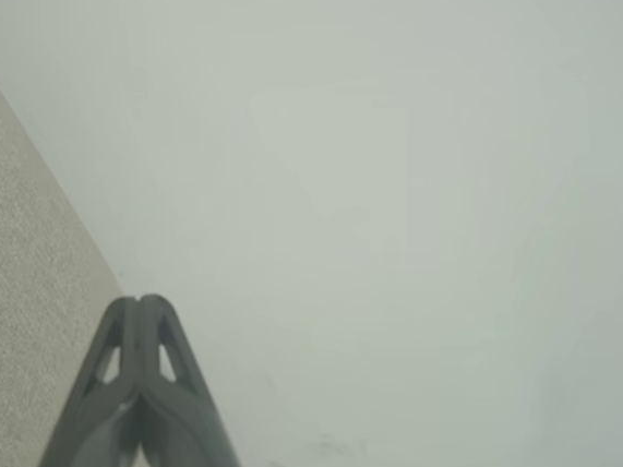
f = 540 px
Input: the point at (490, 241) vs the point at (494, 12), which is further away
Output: The point at (490, 241)
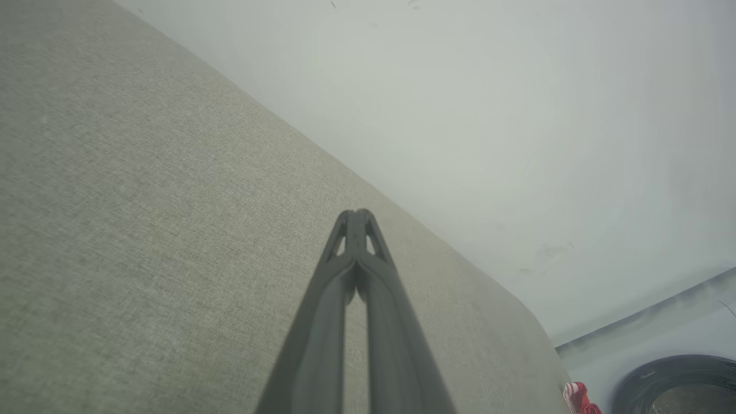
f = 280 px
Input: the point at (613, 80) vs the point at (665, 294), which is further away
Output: The point at (665, 294)
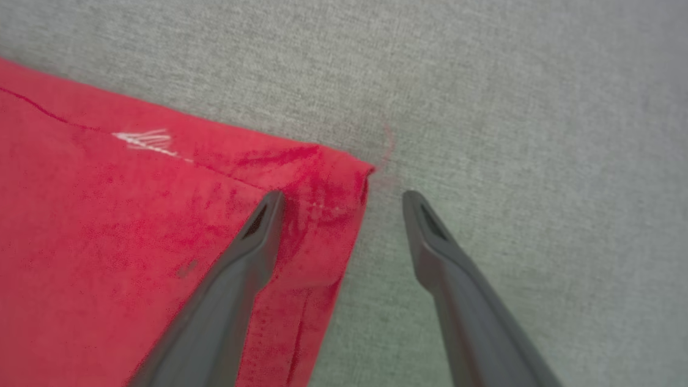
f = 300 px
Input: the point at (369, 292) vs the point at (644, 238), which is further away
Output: The point at (644, 238)
